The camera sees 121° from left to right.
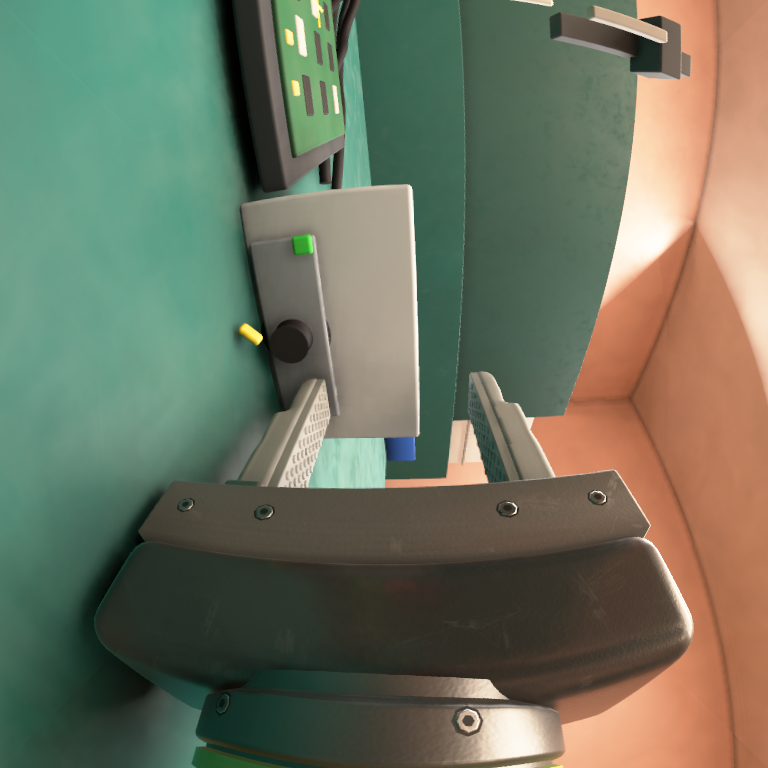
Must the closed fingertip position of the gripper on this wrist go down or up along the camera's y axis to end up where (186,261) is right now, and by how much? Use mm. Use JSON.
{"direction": "up", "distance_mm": 43}

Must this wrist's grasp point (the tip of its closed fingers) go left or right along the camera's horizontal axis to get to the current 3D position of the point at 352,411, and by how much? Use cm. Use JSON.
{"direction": "left", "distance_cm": 2.2}

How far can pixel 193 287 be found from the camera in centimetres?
10.1

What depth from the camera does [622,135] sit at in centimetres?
60.8

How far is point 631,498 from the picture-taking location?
0.063m

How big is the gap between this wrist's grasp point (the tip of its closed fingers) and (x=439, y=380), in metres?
1.000

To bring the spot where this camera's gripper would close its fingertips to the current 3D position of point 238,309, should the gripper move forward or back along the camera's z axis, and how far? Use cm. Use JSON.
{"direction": "back", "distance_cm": 2.9}

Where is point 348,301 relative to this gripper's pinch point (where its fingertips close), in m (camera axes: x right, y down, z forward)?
(-0.021, -0.039, -0.017)

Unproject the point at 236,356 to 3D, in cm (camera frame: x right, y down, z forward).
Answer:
(-5.7, -1.1, 13.3)

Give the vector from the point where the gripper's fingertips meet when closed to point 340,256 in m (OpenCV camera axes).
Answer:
(-0.023, -0.056, -0.027)

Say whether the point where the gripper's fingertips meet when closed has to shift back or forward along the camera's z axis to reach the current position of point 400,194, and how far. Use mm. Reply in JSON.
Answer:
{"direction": "back", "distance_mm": 40}

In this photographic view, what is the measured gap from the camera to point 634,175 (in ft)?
4.392

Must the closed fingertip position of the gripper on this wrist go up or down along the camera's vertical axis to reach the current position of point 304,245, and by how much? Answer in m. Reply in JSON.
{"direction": "up", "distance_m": 0.058}

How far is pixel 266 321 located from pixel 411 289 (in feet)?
0.208

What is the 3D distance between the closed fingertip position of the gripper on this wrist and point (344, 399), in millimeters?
27

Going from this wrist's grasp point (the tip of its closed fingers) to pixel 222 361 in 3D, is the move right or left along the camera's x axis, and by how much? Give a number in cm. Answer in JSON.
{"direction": "left", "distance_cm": 6.4}

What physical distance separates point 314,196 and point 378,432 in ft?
0.377

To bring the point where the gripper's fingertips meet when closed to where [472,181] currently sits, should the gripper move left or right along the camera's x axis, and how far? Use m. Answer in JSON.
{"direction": "right", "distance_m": 0.204}

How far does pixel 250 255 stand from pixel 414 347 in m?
0.081

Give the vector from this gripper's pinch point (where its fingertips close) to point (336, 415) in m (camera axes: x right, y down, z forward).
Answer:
(-0.029, 0.010, 0.011)
